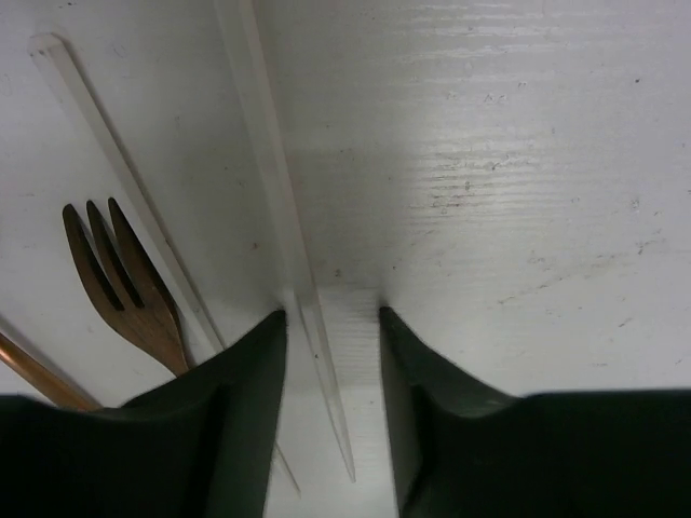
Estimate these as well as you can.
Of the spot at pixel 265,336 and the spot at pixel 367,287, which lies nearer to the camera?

The spot at pixel 265,336 is the nearer one.

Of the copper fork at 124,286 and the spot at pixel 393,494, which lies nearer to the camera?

The copper fork at 124,286 is the nearer one.

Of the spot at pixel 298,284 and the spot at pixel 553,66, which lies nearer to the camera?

The spot at pixel 553,66 is the nearer one.

